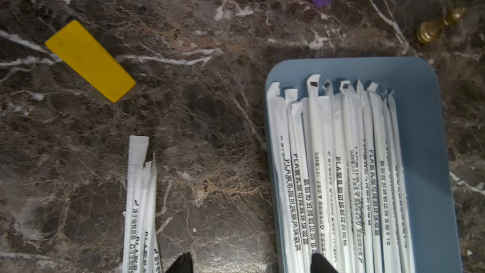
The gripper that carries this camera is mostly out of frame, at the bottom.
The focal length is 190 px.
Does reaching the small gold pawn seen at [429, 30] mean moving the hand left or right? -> right
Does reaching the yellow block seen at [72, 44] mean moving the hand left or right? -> left
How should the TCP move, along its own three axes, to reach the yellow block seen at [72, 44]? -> left 13.9 cm; up 9.6 cm; forward 10.7 cm
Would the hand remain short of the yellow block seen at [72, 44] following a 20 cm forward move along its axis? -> no
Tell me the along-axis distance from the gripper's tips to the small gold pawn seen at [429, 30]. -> 21.0 cm
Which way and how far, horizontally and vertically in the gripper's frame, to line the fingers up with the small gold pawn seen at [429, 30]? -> right 22.8 cm; up 11.5 cm
